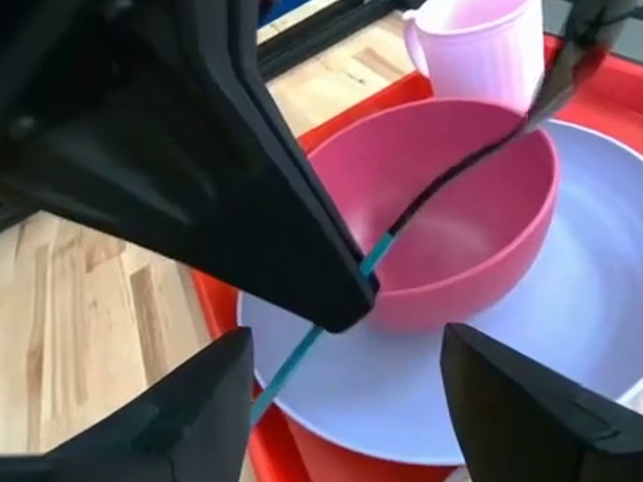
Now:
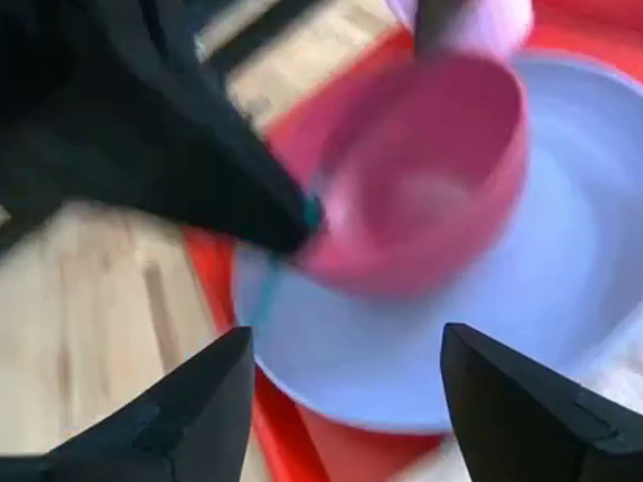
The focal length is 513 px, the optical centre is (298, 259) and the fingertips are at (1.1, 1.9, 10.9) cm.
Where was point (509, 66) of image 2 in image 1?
[547, 135]
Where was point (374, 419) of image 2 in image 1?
[378, 446]
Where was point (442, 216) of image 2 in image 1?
[454, 261]
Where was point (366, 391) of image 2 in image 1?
[372, 419]
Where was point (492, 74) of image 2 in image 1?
[528, 139]
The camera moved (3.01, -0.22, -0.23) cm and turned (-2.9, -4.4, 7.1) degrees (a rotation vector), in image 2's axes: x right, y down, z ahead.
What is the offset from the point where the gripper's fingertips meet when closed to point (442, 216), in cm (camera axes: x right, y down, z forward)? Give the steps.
Match in image 1: (454, 261)
Lens distortion: small
Without the rotation = (454, 261) rotated by (2.9, 4.4, -7.1) degrees = (496, 212)
Shift in x = 496 - 442 = 54 px
Pixels from centre = 496 - 298 = 198 px
Depth = (focal length * move right - pixels from centre * move ahead) / shift = (513 * 3.01 - 198 * (-0.23)) / 54 = (1544.13 - (-45.54)) / 54 = 1589.67 / 54 = 29.4 cm
Right of the camera = (x - centre x) * depth / focal length = (442 - 298) * 29.4 / 513 = 8.3 cm
Down from the camera = (y - centre y) * depth / focal length = (216 - 259) * 29.4 / 513 = -2.5 cm
From the fingertips = (right, down, depth) - fingertips = (8.3, -2.5, 29.4) - (1.1, 1.9, 10.9) = (7.2, -4.4, 18.5) cm
Between the fingers? no
